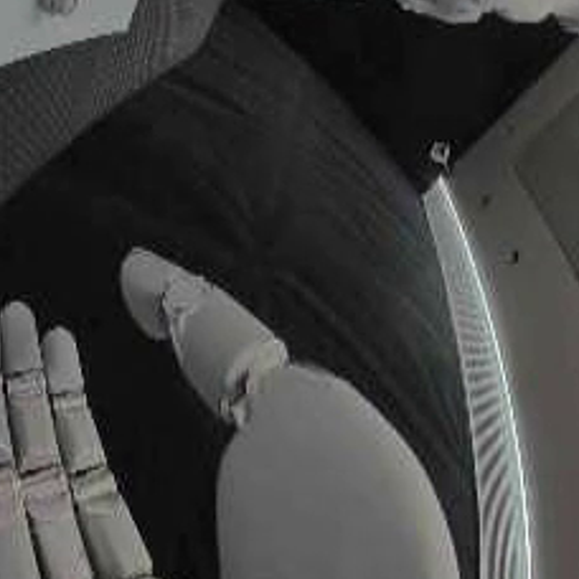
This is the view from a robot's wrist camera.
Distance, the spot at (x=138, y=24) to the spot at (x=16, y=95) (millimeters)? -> 199 millimeters
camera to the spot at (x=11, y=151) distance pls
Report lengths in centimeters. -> 21 centimeters
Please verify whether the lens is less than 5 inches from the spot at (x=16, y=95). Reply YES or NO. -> NO
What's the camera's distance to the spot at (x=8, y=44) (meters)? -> 0.15 meters
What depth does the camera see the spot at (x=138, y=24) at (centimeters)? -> 33 centimeters
